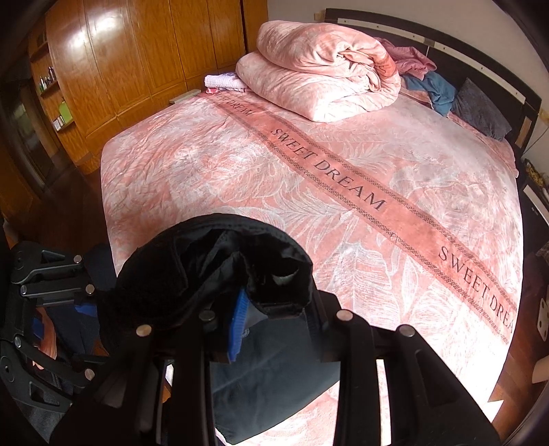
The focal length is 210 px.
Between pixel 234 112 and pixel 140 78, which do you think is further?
pixel 140 78

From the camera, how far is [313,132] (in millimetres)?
641

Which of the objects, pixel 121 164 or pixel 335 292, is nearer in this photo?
pixel 335 292

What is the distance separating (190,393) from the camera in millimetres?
42

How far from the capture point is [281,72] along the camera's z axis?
2.237ft

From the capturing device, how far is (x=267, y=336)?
10.71 inches

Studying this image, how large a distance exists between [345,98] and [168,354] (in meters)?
0.866

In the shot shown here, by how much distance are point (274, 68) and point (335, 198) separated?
0.662 m

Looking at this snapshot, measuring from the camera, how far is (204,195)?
19.43 inches

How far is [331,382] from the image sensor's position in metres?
0.229

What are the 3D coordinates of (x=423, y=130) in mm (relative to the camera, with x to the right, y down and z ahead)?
(641, -413, 676)

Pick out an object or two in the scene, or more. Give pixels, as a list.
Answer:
- pants (220,267)

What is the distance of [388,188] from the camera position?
478mm

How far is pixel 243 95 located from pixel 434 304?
1080 mm

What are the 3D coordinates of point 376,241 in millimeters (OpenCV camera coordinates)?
(204, 32, 389)

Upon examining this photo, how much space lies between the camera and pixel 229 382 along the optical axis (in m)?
0.219

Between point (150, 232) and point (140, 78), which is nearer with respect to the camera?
point (150, 232)

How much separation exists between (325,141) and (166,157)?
51.6 cm
